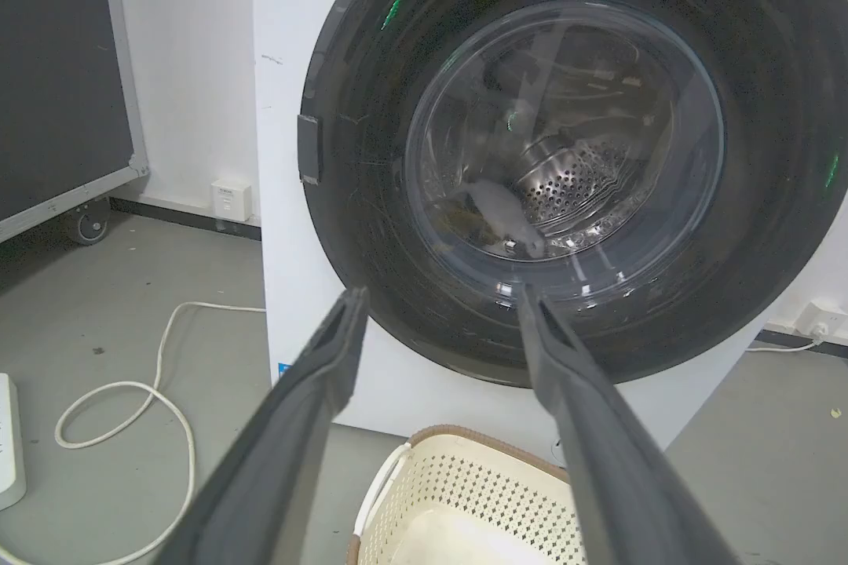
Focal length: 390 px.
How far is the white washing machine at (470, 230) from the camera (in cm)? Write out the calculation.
True size: about 56.1 cm
Edges: (262, 230), (827, 230)
Apparent size = 827 - 262 = 565 px
Depth = focal length * true size / apparent size = 390 * 56.1 / 565 = 38.7 cm
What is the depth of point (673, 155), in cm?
37.8
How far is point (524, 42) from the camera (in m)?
0.34
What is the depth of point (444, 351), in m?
0.46
